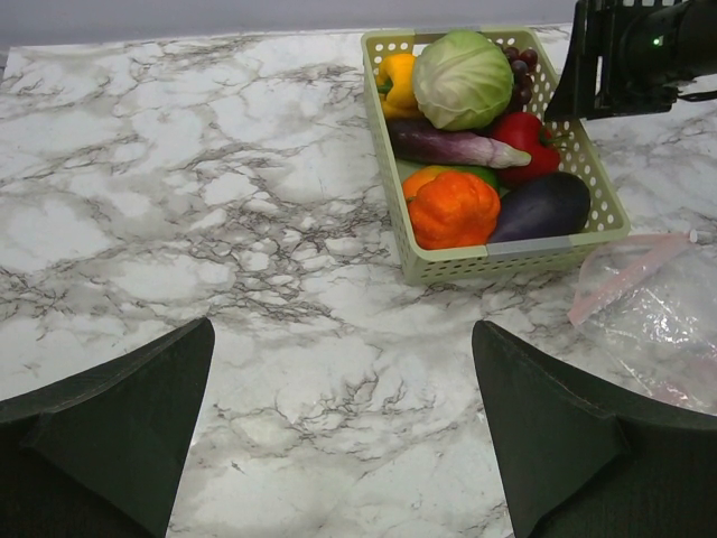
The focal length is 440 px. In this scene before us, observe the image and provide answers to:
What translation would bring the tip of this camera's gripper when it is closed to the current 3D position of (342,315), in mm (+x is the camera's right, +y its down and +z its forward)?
(-13, 21, 283)

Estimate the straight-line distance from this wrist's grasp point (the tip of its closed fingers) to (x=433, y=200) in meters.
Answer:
0.245

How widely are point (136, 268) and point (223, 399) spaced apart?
16.3 cm

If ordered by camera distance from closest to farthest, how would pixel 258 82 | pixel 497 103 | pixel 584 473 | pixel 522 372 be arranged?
1. pixel 584 473
2. pixel 522 372
3. pixel 497 103
4. pixel 258 82

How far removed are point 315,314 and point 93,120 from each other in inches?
14.16

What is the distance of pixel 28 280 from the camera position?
42.4 cm

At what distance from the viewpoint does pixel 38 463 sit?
0.069 metres

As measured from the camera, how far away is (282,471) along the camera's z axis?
0.369 meters

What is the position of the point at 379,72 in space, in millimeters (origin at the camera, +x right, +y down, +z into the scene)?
(20, -234, 507)

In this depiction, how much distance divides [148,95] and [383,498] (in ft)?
1.717

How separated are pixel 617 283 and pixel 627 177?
0.153 meters

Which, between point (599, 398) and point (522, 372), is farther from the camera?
point (522, 372)

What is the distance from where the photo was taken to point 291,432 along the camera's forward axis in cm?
38.3

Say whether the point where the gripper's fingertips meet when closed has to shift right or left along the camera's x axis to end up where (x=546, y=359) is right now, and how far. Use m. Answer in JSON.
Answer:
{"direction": "right", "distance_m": 0.051}

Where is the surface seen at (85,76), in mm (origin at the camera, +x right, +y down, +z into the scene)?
(-345, -247, 542)

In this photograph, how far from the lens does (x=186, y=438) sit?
4.96 inches

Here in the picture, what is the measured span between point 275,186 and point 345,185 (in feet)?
0.260

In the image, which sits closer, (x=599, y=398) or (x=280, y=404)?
(x=599, y=398)

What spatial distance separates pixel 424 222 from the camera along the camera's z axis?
0.376 m

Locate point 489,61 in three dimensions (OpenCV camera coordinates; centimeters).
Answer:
(11.8, -19.9, 40.6)

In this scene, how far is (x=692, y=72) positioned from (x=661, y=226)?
23.0 cm

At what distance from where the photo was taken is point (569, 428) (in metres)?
0.082

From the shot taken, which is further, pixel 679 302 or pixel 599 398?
pixel 679 302

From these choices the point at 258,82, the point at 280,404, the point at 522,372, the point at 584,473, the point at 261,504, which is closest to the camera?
the point at 584,473

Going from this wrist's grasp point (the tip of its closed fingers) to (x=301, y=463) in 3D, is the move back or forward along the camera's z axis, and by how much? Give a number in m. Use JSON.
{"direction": "forward", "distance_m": 0.224}

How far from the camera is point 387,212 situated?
48.8 centimetres

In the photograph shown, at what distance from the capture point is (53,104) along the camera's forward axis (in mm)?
519
